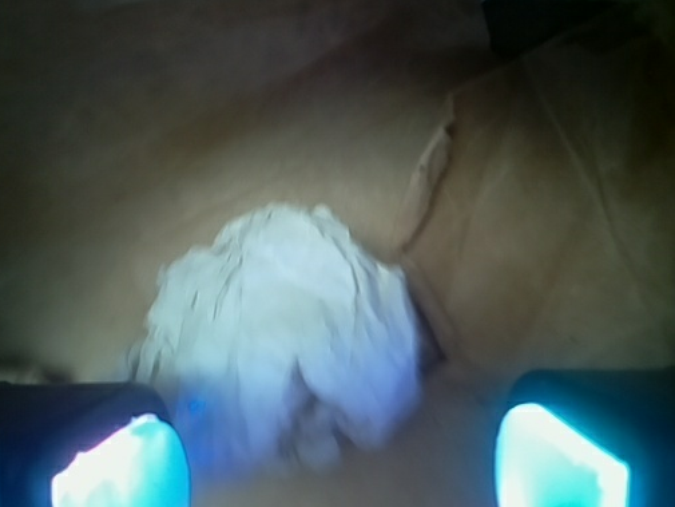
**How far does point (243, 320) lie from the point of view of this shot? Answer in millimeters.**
72

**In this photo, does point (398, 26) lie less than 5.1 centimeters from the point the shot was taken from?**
No

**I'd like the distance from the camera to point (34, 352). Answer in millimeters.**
112

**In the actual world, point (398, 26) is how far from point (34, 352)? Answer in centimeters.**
12.6

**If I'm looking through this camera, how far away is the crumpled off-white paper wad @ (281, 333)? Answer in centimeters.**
7.0

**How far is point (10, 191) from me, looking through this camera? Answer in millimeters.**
102

